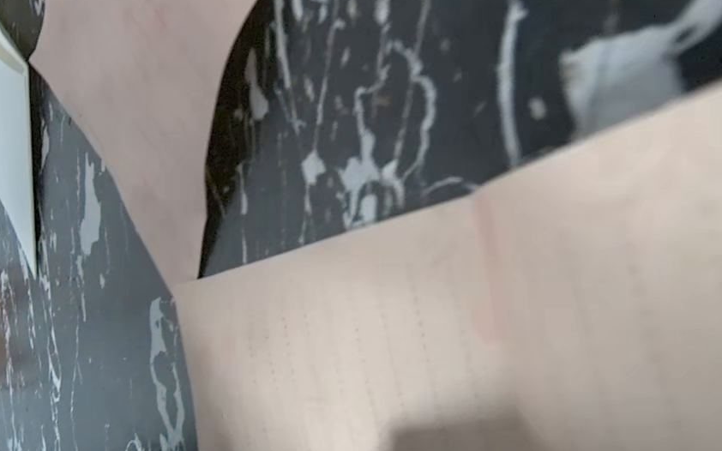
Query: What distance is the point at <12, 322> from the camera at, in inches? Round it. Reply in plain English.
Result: The distance from the camera to the point at <12, 322> is 14 inches.
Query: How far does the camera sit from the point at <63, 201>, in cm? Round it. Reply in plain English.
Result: Relative to the camera, the point at <63, 201> sits at a depth of 24 centimetres.
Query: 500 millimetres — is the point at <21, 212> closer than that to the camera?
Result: yes
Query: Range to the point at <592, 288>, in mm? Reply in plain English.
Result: Measured from the camera, the point at <592, 288> is 67 millimetres away.
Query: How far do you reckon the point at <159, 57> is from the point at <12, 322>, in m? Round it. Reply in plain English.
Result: The distance from the point at <159, 57> to the point at <12, 322> is 0.28 metres.
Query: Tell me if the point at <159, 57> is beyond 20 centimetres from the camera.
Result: no
